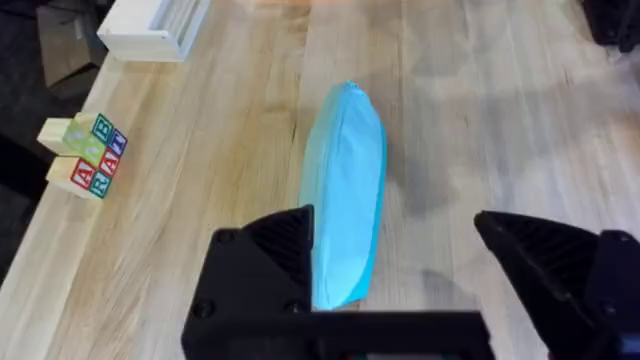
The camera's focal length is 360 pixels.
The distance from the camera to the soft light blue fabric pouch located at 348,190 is 33 cm.
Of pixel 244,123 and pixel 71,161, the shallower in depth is pixel 71,161.
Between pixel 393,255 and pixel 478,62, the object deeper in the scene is pixel 478,62.
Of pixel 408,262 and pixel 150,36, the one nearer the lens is pixel 408,262.
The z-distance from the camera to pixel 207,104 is 50 cm.
